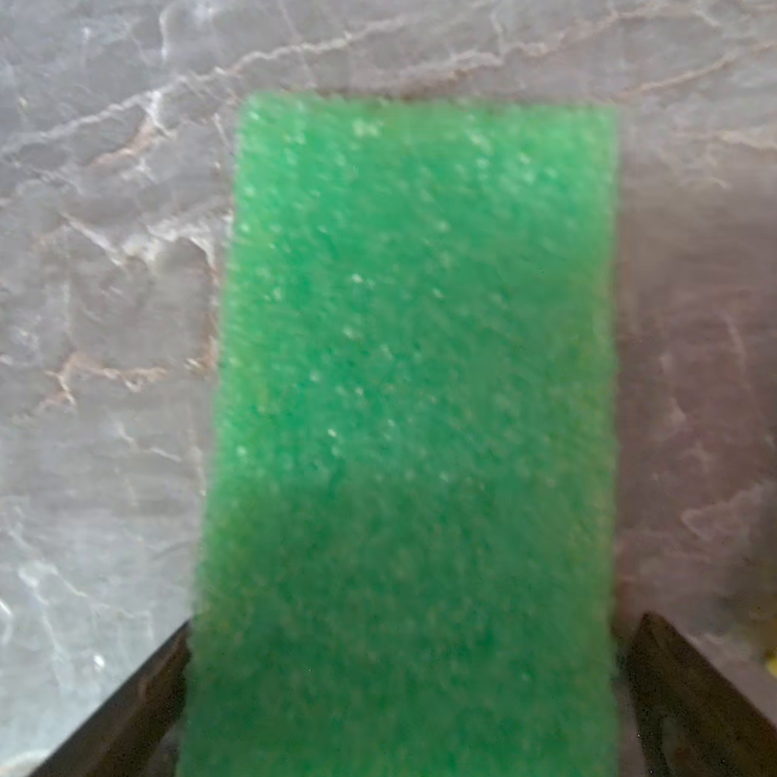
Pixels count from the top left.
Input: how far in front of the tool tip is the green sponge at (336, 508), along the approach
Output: about 13 mm
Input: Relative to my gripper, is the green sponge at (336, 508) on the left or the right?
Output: left
